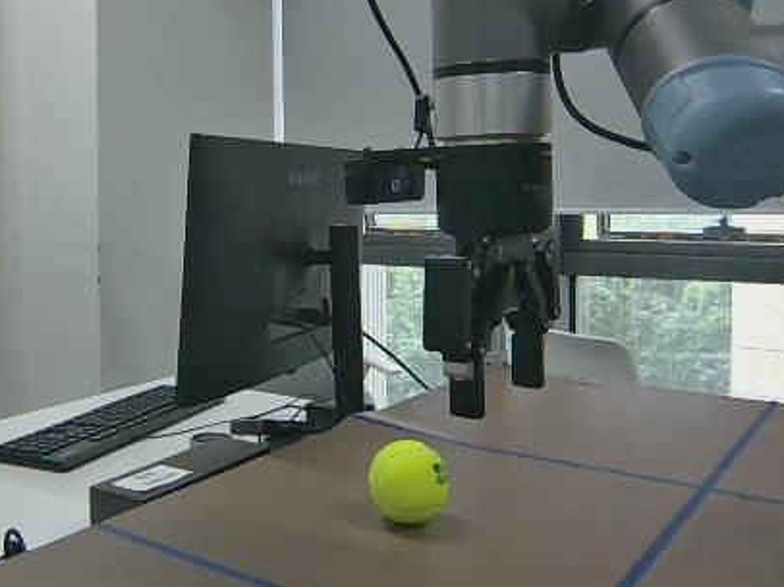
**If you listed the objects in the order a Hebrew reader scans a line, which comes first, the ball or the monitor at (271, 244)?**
The ball

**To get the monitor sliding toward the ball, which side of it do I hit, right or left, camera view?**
Left

